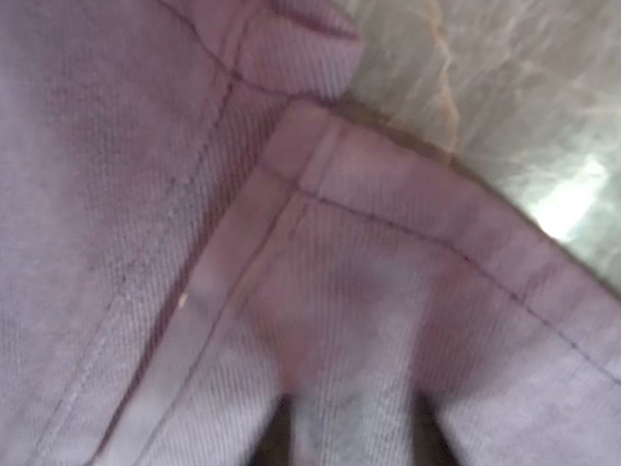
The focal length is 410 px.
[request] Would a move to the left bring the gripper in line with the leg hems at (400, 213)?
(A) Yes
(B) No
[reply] B
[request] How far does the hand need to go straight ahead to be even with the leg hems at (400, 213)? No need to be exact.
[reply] 1 cm.
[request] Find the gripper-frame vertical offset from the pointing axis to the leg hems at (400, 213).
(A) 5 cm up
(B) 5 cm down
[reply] A
